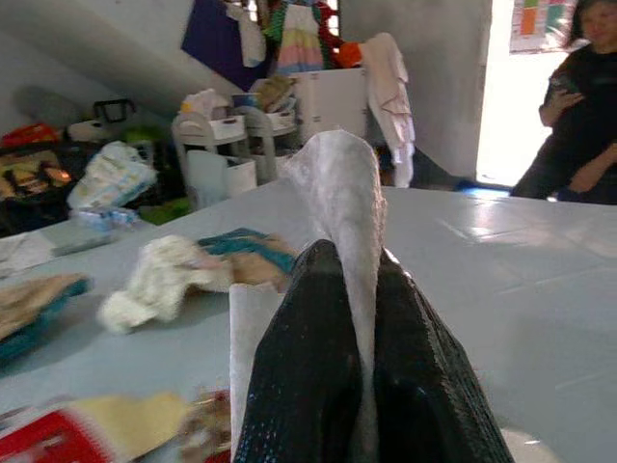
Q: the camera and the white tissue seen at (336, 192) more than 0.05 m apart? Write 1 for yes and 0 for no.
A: 1
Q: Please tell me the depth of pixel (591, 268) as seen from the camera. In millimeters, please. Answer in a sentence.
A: Relative to the camera, pixel (591, 268) sits at a depth of 422 mm.
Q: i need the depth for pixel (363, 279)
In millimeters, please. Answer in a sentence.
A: From the lens, pixel (363, 279) is about 67 mm away.
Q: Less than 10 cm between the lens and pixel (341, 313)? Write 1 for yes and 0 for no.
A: 1
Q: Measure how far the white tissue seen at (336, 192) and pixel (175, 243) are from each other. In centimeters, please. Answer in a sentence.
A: The straight-line distance between the white tissue seen at (336, 192) and pixel (175, 243) is 35.2 cm.
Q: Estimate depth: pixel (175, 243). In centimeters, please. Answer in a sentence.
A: The distance between the lens and pixel (175, 243) is 40.6 cm.
